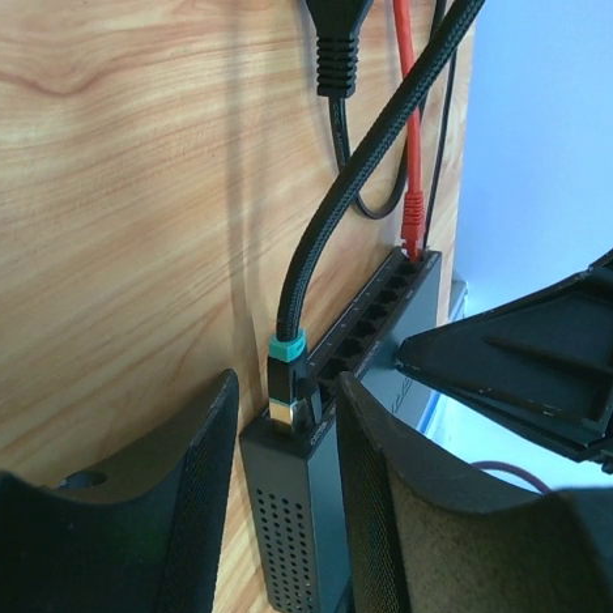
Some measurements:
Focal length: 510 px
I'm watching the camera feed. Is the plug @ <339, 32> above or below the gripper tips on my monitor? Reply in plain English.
In the photo, the plug @ <339, 32> is above the gripper tips.
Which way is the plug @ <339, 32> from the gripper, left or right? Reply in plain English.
Right!
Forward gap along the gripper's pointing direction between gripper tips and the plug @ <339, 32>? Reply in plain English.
7.5 cm ahead.
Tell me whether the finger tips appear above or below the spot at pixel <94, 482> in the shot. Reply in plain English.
The finger tips appear above the spot at pixel <94, 482> in the shot.
